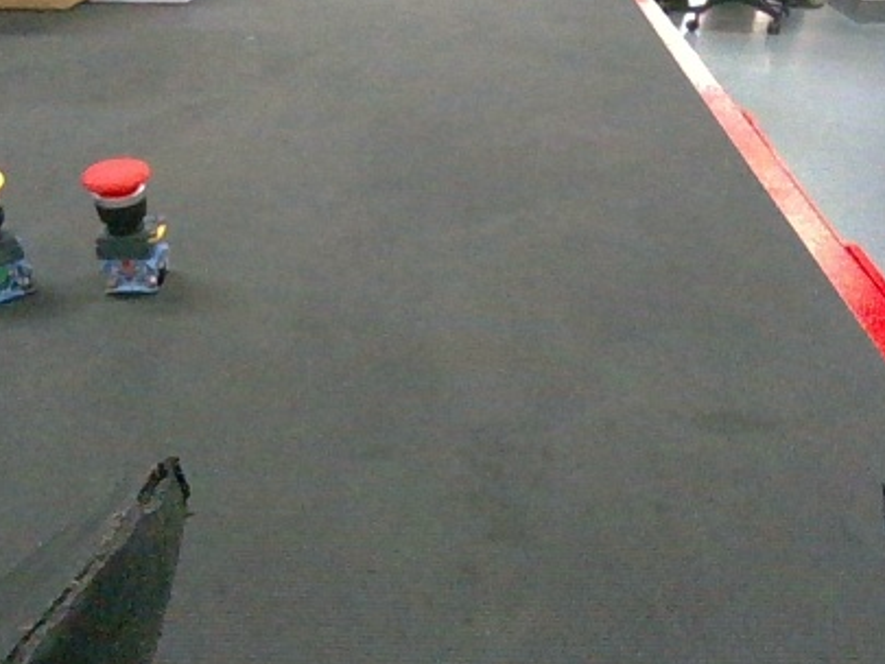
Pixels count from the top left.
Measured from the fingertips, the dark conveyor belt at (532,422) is 35 centimeters away.
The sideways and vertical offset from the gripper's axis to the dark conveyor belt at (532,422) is 3 centimeters right and 21 centimeters down.
